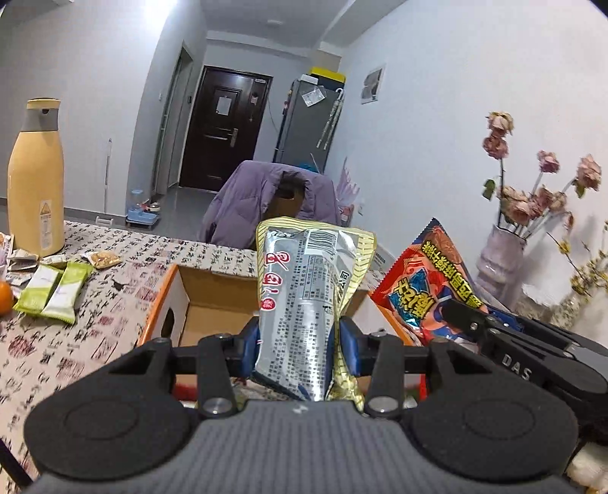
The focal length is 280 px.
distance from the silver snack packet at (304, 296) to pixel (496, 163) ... 111 cm
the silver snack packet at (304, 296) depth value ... 15 cm
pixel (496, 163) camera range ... 87 cm
